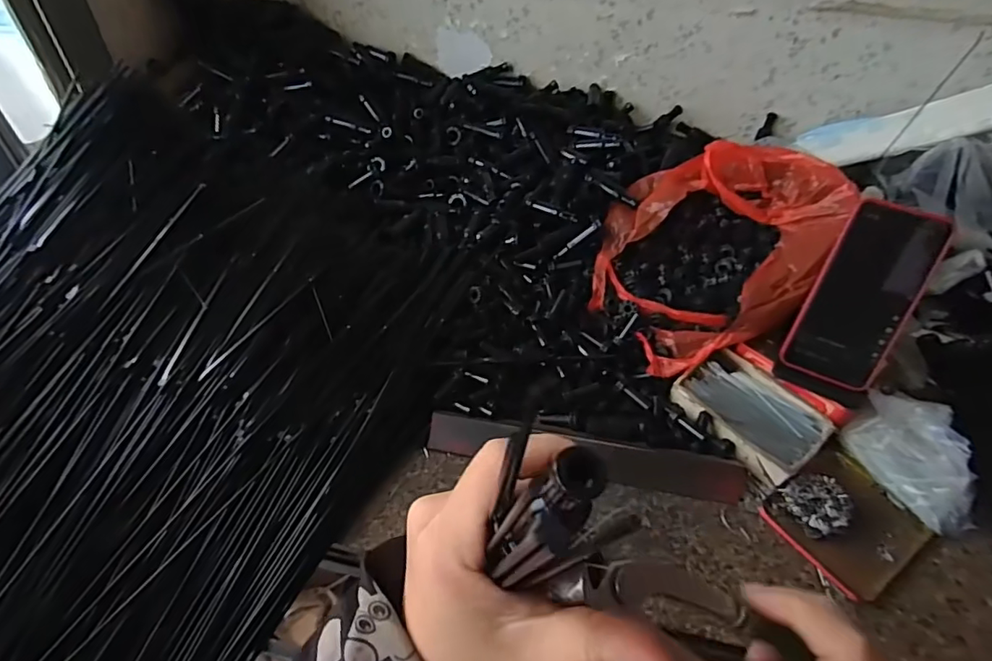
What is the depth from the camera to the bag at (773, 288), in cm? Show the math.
Edges: (646, 371), (852, 182)
Physical size across the line of sight ≈ 30.5 cm
Size in the image = √((852 - 646)² + (371 - 182)²) = 280 px
Focal length ≈ 550 px
Distance from the camera = focal length × physical size / size in the image = 550 × 30.5 / 280 = 59.9 cm
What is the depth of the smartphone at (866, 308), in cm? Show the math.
Edges: (912, 209), (818, 380)
Physical size across the line of sight ≈ 17.6 cm
Size in the image = √((912 - 818)² + (380 - 209)²) = 195 px
Distance from the camera = focal length × physical size / size in the image = 550 × 17.6 / 195 = 49.6 cm
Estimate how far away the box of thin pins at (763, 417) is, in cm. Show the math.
Edges: (696, 368), (808, 461)
Physical size across the line of sight ≈ 14.1 cm
Size in the image = √((808 - 696)² + (461 - 368)²) = 146 px
Distance from the camera = focal length × physical size / size in the image = 550 × 14.1 / 146 = 53.1 cm
